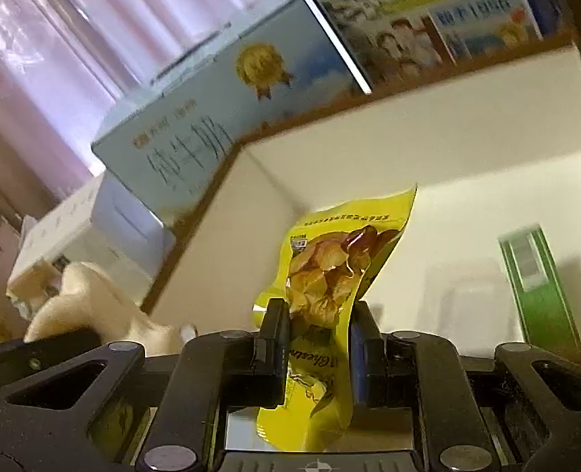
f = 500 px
Give me the depth of the yellow snack pouch at (338, 252). I need it in inches.
Answer: 5.6 inches from the camera.
camera to the spot at (11, 145) distance pls
I need it in inches.
Answer: I'd estimate 63.3 inches.
The spot at (82, 79) or the spot at (451, 3): which one is farther away from the camera?
Answer: The spot at (82, 79) is further.
Work out how far the spot at (257, 391) is from the camera's viewpoint. I need it in inches.
Answer: I'd estimate 3.9 inches.
Depth ordering question: the spot at (493, 72) in front of the spot at (444, 21) relative to the camera? Write 1 for yes and 0 for no.
Answer: 1
Estimate how far from the lens the spot at (256, 148) is. I need it in inches.
Answer: Approximately 20.2 inches.
The spot at (444, 21) and the yellow snack pouch at (338, 252): distance in inches?
Answer: Best guess: 15.7 inches.
Taking depth into account, what's the distance between the spot at (493, 72) and the spot at (257, 391) in inches?
Answer: roughly 13.3 inches
